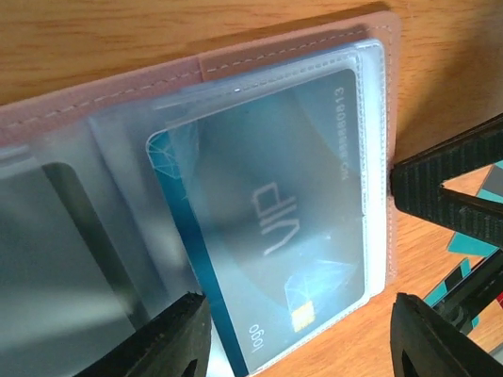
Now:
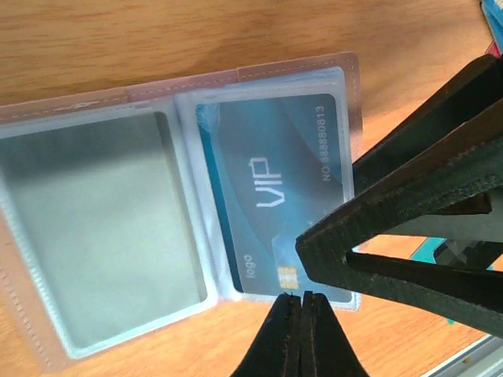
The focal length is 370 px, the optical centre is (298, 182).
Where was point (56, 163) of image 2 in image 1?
out of view
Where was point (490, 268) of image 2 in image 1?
[476, 317]
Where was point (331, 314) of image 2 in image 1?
on the gripper
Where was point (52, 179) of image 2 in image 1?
out of view
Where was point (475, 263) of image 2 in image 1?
[463, 316]
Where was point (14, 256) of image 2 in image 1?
out of view
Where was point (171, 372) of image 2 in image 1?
out of view
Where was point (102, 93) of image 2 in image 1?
out of view
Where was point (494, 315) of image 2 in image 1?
moved
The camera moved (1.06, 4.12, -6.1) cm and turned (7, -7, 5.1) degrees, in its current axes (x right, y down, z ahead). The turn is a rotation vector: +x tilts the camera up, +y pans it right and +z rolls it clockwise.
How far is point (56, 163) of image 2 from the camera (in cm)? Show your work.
In image 1: out of view, so can't triangulate
Depth by eye ≈ 12.3 cm
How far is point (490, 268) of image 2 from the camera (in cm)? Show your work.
In image 1: (476, 317)
Lens distortion: small
Without the rotation = (476, 317) rotated by (-7, 7, -5.1) degrees = (563, 362)
Parallax in y = 362 - 268 = 94 px
Pixels from centre = 362 - 182 = 180 px
Depth = (focal length × move down - pixels from centre × move ahead) / parallax = (370 × 4.12 - 180 × (-6.1)) / 94 = (1524.4 - (-1098)) / 94 = 2622.4 / 94 = 27.9 cm
